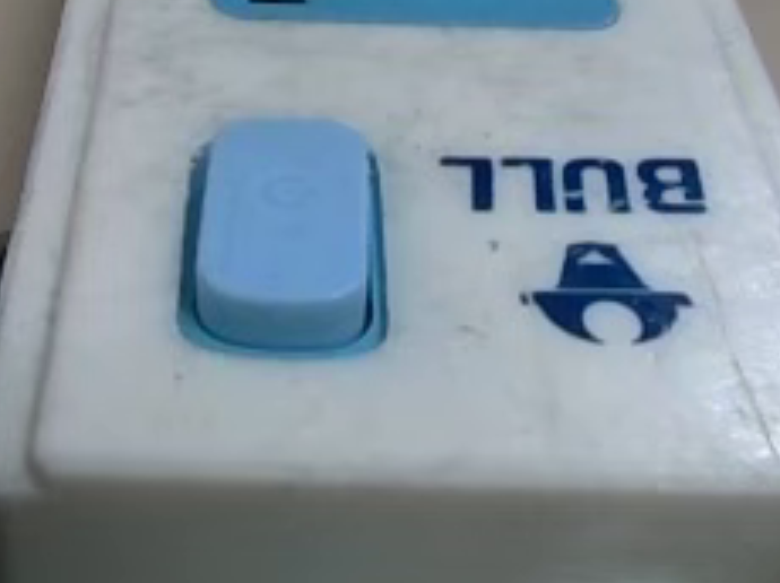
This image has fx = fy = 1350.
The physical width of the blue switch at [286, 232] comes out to 1.2 cm.
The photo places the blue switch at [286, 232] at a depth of 8.3 cm.
